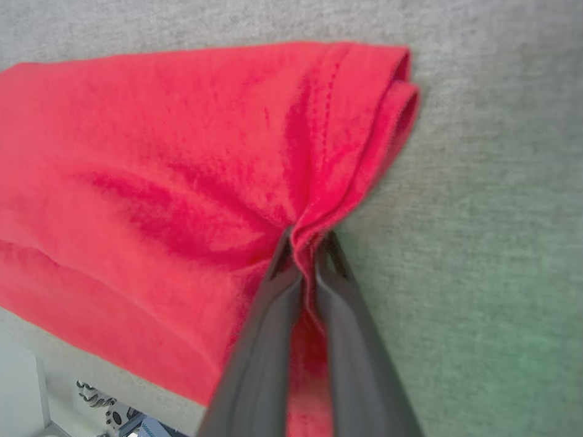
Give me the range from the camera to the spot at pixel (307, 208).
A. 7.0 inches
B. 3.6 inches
B
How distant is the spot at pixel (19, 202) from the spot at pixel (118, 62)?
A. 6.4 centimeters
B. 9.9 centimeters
B
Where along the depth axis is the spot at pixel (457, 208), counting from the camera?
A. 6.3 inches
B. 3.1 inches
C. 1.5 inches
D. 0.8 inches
B
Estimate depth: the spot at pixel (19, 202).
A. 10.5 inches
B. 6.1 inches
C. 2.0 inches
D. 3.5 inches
B
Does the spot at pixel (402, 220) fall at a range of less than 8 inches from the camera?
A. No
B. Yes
B
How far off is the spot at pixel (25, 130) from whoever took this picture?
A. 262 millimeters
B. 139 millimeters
B
